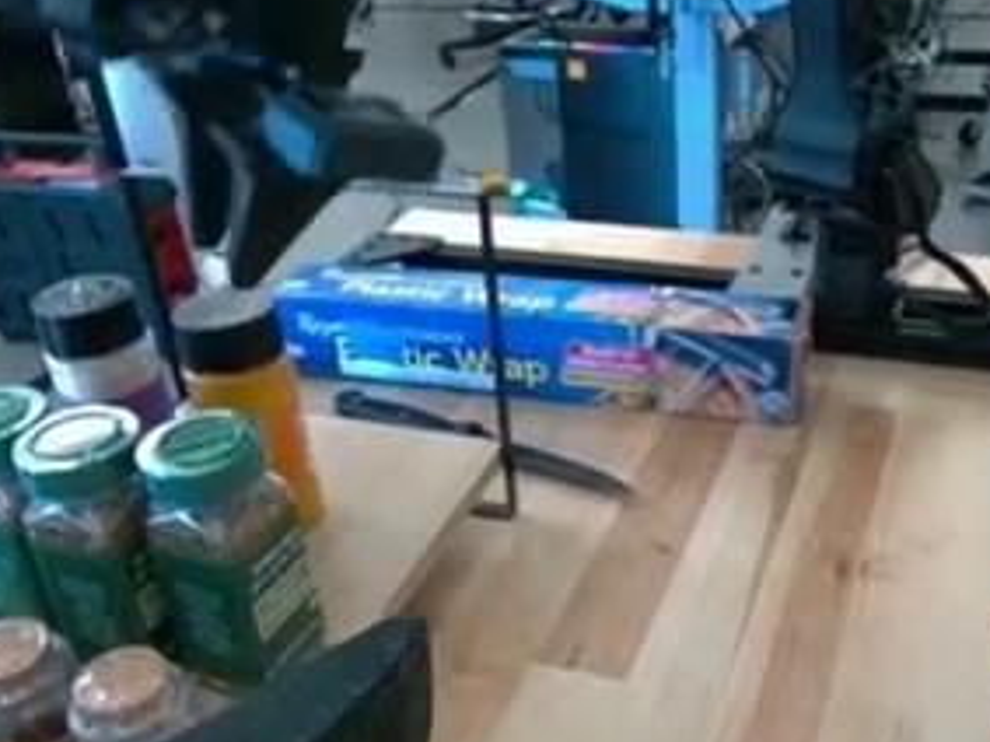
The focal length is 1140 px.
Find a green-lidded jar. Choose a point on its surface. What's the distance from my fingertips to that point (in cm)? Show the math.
Where the fingertips would meet: pixel (707, 670), depth: about 11.0 cm
Green-lidded jar: pixel (225, 533), depth: about 39.7 cm
Forward = object depth - fingertip depth = 39.7 - 11.0 = 28.7 cm
Right of the fingertips: about -14.2 cm
Down from the fingertips: about 0.3 cm
Total distance = sqrt(forward^2 + right^2 + down^2) = sqrt(28.7^2 + (-14.2)^2 + 0.3^2) = 32.0 cm
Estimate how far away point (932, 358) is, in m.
0.746
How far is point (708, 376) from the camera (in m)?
0.685
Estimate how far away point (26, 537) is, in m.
0.423
